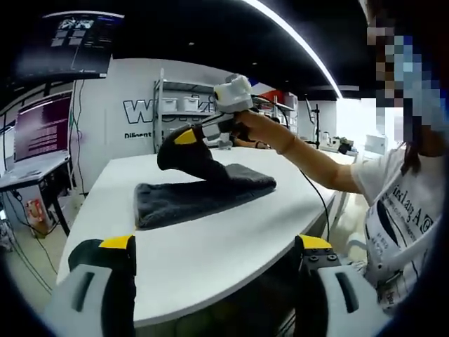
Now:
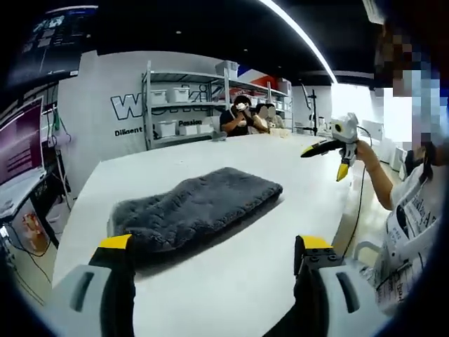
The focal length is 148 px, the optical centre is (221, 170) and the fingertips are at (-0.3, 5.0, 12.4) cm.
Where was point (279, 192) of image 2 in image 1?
[273, 184]
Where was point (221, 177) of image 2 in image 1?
[227, 170]
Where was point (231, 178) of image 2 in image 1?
[235, 171]
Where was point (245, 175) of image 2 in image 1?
[246, 170]
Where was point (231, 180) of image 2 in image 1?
[235, 173]
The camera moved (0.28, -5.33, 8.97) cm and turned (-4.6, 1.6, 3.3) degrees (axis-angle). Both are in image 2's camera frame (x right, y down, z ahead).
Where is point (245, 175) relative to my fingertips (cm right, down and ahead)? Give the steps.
Same point in image 1: (246, 170)
Lens distortion: small
With the camera's turn undone = (246, 170) rotated by (4.6, -1.6, -3.3) degrees = (241, 157)
Disparity in y = 157 − 175 = -18 px
Pixels from centre = 157 − 170 = -13 px
Depth = (focal length × move down − pixels from centre × move ahead) / disparity = (148 × (-5.33) − (-13) × 8.97) / (-18) = (-788.84 − (-116.61)) / (-18) = -672.23 / (-18) = 37.3 cm
Right of the camera ≈ 6.1 cm
Down from the camera ≈ 1.5 cm
Offset = (right, down, depth) − fingertips = (6.1, 1.5, 37.3) − (-0.3, 5.0, 12.4) = (6.4, -3.5, 24.9) cm
Is that point where the fingertips would close? no
